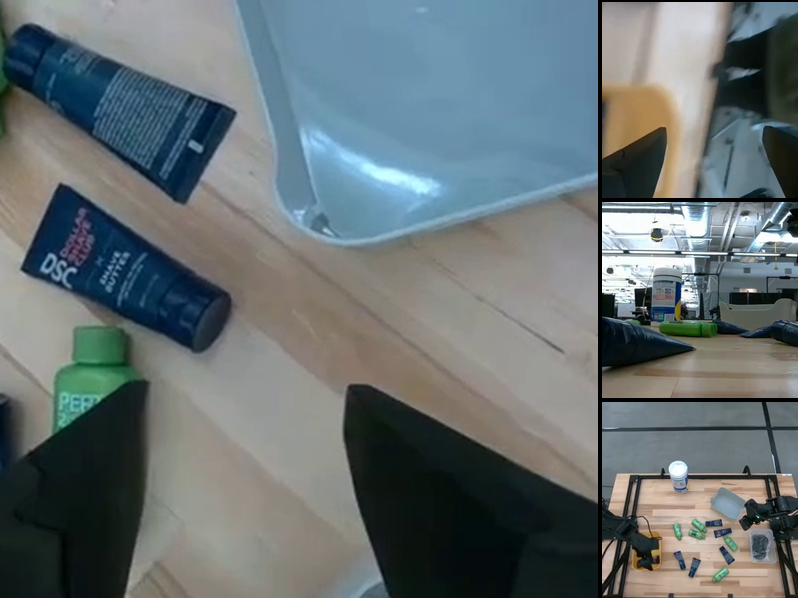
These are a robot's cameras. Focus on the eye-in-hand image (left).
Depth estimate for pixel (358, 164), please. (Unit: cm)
25.8
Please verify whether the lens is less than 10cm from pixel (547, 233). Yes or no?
no
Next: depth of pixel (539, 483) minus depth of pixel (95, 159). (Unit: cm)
-20.1
